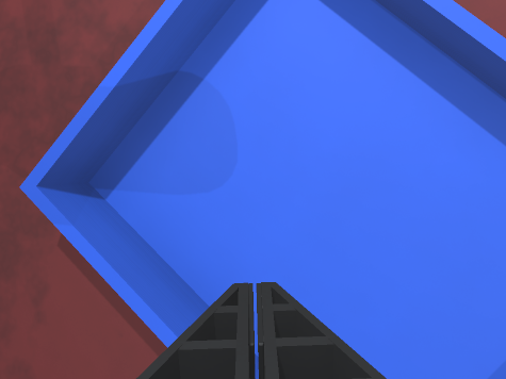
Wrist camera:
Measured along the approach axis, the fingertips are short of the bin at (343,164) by 14 cm.
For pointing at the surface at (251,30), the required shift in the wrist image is up.
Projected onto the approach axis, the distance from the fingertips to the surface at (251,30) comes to 19 cm.
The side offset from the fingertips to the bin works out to 5 cm right.
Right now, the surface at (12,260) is 26 cm from the gripper tips.
